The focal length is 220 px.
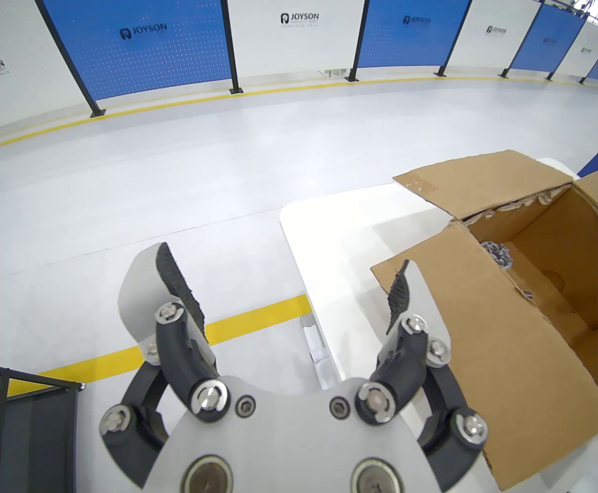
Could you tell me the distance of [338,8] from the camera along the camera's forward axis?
2.074m

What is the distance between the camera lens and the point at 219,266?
3.815ft

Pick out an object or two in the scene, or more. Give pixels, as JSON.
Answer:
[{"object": "box", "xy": [491, 326]}]

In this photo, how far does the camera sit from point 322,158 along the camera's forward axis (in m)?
1.725

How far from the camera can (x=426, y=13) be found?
231.2 cm

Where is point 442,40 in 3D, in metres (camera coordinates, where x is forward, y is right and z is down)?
(2.610, 1.955, -2.706)

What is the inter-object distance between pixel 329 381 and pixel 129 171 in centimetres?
185.2

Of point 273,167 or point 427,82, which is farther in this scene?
point 427,82

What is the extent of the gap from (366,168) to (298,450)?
1845mm

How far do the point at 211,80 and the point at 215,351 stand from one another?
259.0 cm

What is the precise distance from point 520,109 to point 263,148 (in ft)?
11.418

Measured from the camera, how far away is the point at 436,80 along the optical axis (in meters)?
2.878

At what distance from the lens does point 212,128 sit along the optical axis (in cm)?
193.1

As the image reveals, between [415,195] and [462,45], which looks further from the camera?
[462,45]

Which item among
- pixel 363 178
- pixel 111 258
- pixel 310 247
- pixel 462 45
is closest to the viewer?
pixel 310 247

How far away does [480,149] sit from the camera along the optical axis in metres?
1.928

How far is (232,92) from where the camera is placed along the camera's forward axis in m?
2.348

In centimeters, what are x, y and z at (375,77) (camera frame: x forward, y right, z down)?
(274.9, 108.7, -222.0)
